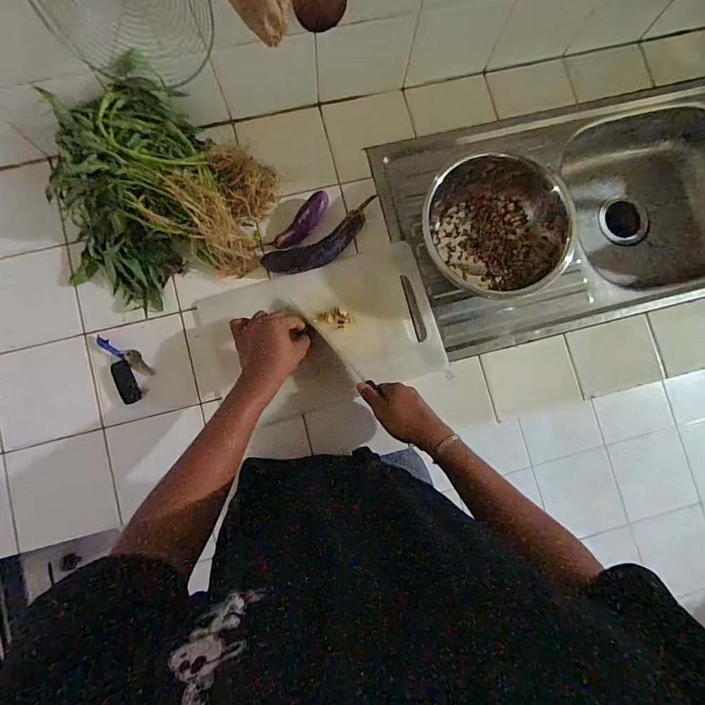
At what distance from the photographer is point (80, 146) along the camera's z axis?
0.562 metres

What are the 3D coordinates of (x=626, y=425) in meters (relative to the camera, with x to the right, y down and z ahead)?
(1.114, 0.296, 1.635)

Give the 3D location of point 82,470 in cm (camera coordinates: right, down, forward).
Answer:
(-42.2, 18.4, 62.7)

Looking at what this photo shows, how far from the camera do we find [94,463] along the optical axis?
63.0 centimetres

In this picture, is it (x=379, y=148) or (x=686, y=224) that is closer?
(x=379, y=148)

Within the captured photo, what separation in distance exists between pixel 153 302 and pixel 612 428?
5.778ft

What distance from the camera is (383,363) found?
664mm

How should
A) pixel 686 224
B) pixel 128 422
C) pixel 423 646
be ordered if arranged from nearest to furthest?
pixel 423 646, pixel 128 422, pixel 686 224

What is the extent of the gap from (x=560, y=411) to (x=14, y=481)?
1.706m

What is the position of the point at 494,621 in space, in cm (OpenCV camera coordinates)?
(14.7, 27.9, 41.7)

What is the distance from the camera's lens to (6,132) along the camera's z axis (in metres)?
0.586

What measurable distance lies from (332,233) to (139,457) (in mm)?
475

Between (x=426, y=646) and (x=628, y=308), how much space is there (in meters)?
0.628

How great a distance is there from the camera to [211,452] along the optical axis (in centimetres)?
50.5

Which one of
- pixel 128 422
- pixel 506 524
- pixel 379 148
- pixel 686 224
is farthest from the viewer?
pixel 686 224

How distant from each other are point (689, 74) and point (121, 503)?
4.260 ft

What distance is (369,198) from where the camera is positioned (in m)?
0.686

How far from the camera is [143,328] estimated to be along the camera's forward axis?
656 millimetres

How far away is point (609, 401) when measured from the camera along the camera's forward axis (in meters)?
1.624

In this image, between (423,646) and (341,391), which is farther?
(341,391)

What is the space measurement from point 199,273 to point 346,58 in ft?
1.386

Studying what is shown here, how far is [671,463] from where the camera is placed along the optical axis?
158.9 centimetres

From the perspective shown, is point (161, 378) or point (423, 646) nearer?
point (423, 646)
